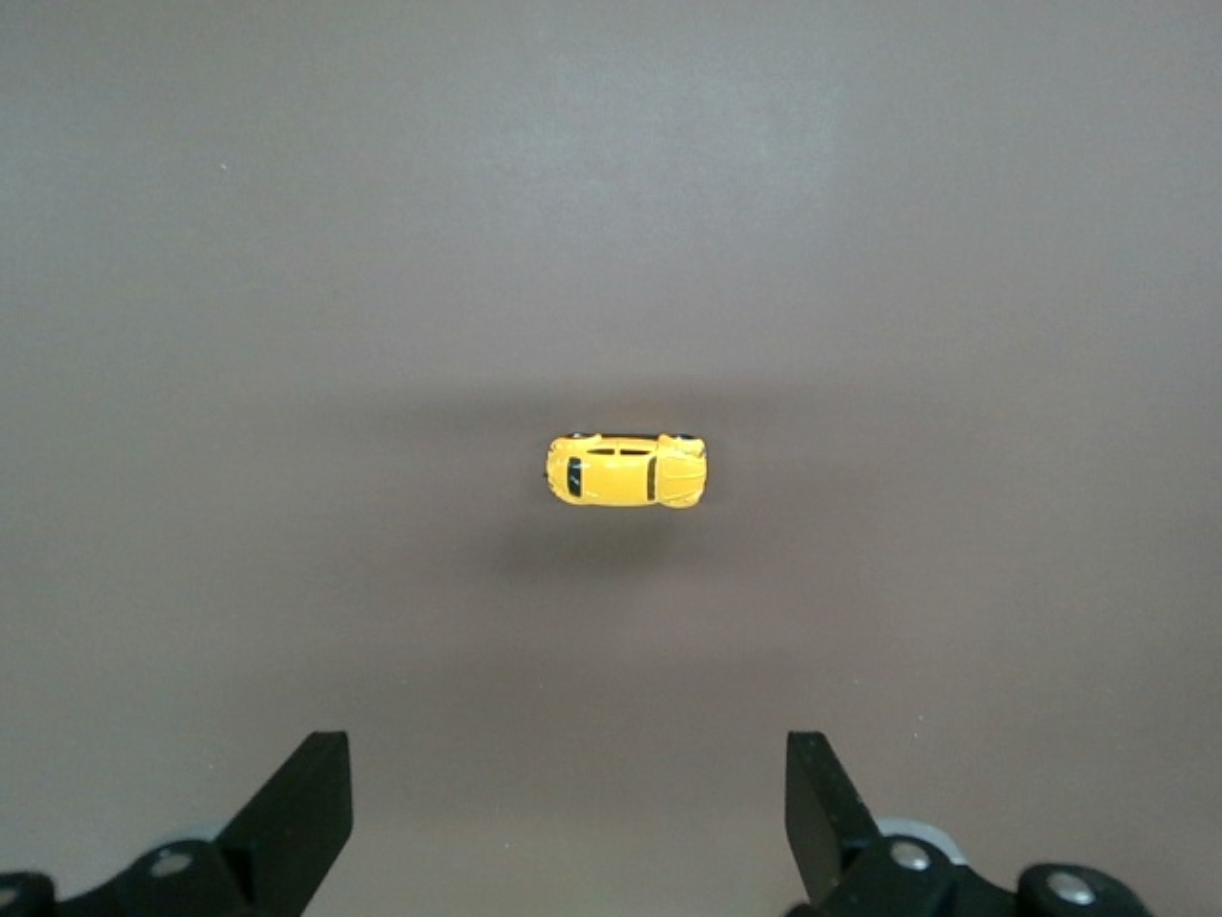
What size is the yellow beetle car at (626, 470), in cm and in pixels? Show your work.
Real size ≈ 10.4 cm
Opposite edges: (547, 470), (705, 470)
Size in pixels = 705 - 547 = 158 px
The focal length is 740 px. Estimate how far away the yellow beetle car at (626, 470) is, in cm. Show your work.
Depth = focal length · real size / size in pixels = 740 · 10.4 / 158 = 48.7 cm
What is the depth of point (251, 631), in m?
0.54
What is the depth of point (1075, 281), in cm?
47.4
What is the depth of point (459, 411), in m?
0.50
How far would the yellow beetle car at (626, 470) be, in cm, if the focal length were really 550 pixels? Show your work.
Depth = focal length · real size / size in pixels = 550 · 10.4 / 158 = 36.2 cm
